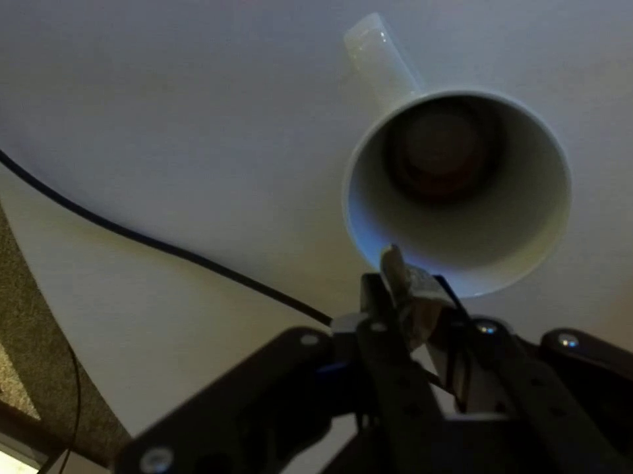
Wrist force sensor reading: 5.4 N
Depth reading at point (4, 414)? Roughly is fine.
Looks like 159 centimetres.
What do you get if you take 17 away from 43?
Taking 17 away from 43 leaves 26.
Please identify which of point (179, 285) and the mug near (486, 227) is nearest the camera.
The mug near (486, 227) sits closer.
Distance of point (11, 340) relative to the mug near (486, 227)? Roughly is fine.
They're about 163 centimetres apart.
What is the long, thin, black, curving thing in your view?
A cable
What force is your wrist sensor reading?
My wrist force sensor is reading 5.4 N.
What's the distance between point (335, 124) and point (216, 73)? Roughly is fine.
Straight line: 8 centimetres.
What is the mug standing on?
A white tabletop
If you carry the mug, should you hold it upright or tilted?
Upright
